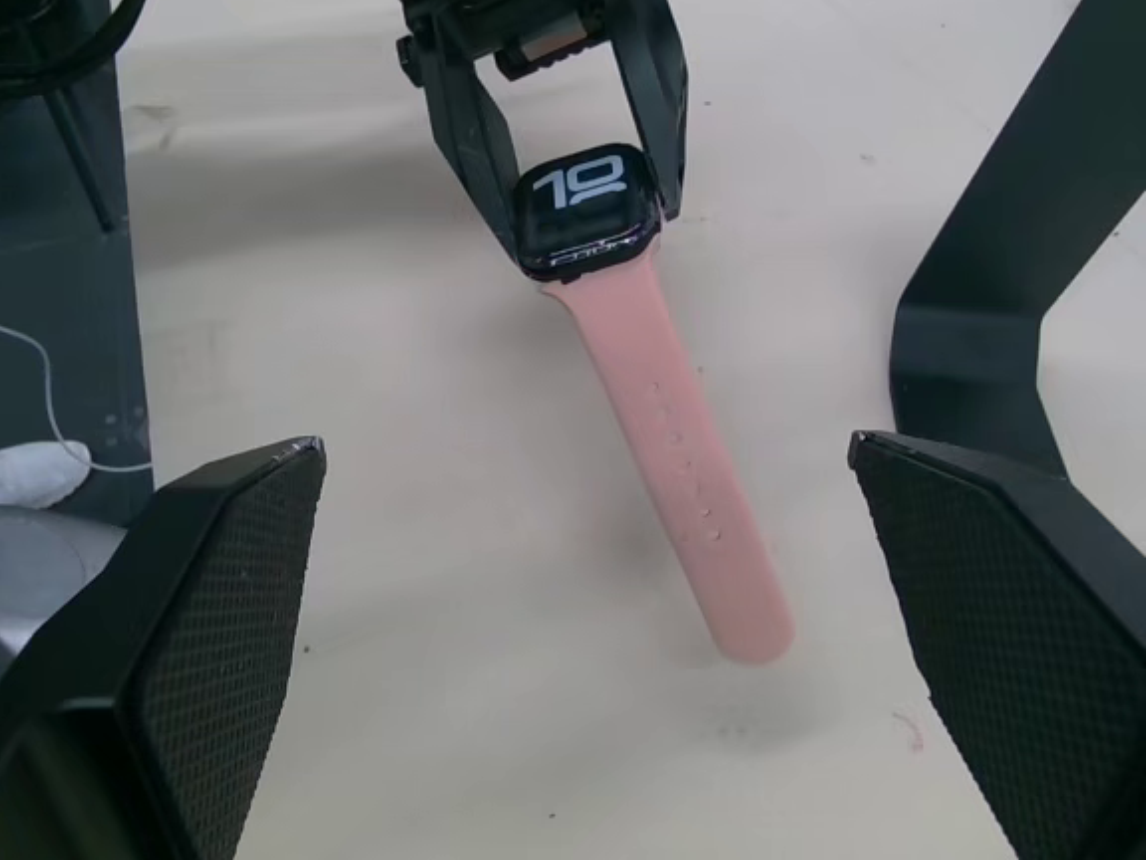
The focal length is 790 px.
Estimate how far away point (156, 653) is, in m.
0.059
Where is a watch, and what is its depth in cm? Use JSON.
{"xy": [585, 210], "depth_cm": 18.1}
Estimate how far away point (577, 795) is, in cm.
19.1
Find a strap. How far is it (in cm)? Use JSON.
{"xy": [677, 474], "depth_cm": 17.8}
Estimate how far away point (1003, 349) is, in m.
0.269
